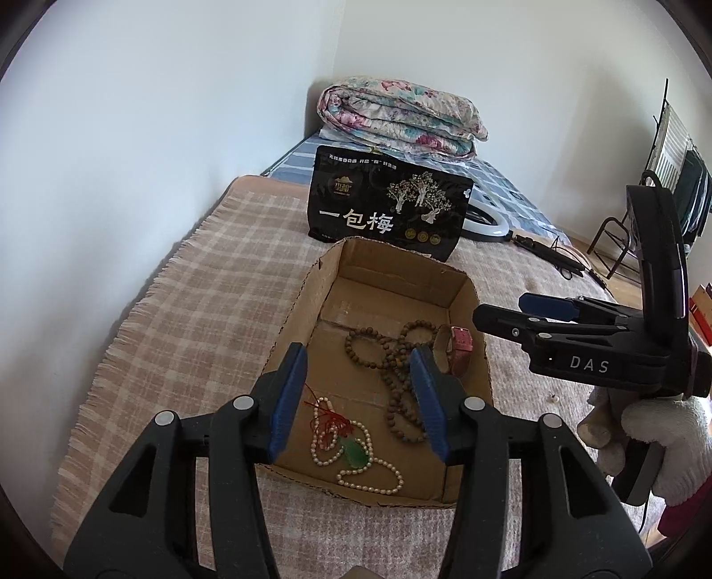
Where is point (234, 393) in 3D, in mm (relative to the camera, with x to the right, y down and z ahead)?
(-110, 102, 216)

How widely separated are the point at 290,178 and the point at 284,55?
37.6 centimetres

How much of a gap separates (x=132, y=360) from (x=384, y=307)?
29.8 cm

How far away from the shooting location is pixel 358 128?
101.4cm

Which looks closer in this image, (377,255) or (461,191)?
(377,255)

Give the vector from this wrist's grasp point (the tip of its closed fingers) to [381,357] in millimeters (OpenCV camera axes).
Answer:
(26, 43, 141)

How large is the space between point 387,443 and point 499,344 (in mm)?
205

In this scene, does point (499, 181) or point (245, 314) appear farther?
point (499, 181)

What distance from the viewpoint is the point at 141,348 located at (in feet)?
0.71

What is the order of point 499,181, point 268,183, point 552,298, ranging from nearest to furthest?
1. point 552,298
2. point 268,183
3. point 499,181

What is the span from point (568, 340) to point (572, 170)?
6.996 feet

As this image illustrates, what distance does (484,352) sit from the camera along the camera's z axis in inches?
8.98

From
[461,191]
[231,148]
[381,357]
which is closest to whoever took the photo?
[381,357]

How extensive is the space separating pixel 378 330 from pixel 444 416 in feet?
0.74

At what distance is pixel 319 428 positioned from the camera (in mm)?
203

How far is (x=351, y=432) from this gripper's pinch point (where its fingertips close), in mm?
118

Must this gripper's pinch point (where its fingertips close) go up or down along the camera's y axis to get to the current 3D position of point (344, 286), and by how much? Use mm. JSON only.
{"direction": "up", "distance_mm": 28}

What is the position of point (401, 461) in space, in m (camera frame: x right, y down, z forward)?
(0.038, 0.151, 0.192)

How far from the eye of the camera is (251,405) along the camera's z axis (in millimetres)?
73

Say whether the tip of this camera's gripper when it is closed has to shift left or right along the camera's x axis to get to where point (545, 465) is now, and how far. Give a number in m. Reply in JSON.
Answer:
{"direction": "right", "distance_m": 0.049}

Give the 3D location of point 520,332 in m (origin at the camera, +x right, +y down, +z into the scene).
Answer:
(0.096, 0.030, 0.139)

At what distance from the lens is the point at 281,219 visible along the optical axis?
17.88 inches

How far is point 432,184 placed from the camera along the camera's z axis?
36.9cm

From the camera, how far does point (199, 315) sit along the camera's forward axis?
0.27 m

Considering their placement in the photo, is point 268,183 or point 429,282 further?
point 268,183

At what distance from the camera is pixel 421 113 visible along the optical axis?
0.97m

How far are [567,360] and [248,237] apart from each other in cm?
41.6
